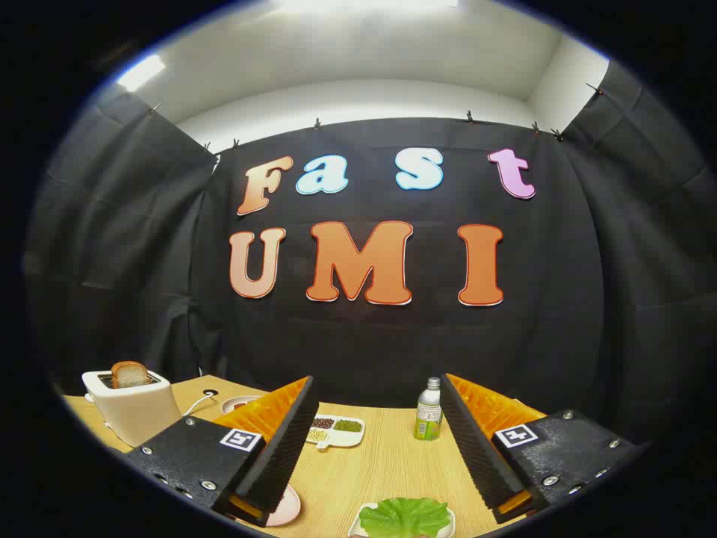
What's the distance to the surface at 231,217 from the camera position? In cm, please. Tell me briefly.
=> 107.6 centimeters from the camera.
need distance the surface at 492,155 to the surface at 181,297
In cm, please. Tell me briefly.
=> Estimated: 164.5 centimeters.
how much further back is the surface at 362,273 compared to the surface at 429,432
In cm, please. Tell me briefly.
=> Just about 43.0 centimeters.
